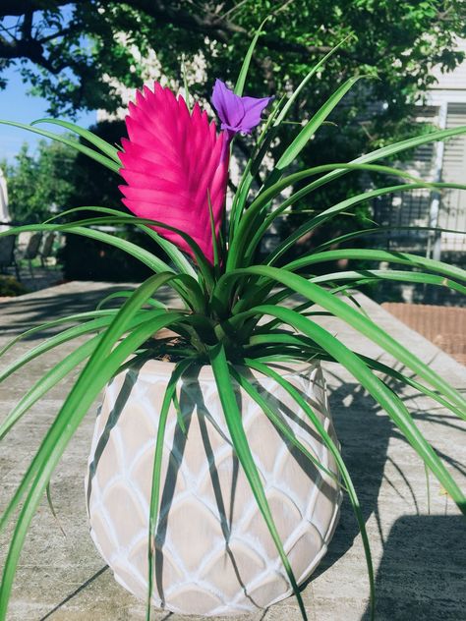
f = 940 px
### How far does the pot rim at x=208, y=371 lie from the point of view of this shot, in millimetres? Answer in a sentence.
The distance between the lens and the pot rim at x=208, y=371 is 538 millimetres.

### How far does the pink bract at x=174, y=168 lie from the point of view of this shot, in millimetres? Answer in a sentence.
The distance between the lens and the pink bract at x=174, y=168 is 526 millimetres.

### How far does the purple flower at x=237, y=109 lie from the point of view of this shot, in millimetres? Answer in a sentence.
The distance between the lens and the purple flower at x=237, y=109 is 538 millimetres.

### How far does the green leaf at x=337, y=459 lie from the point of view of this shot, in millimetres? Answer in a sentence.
The distance between the lens and the green leaf at x=337, y=459 is 524 millimetres.

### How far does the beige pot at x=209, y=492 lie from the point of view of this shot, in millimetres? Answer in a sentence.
The distance between the lens and the beige pot at x=209, y=492 is 525 millimetres.

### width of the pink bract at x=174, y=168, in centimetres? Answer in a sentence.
The width of the pink bract at x=174, y=168 is 6.2 centimetres.

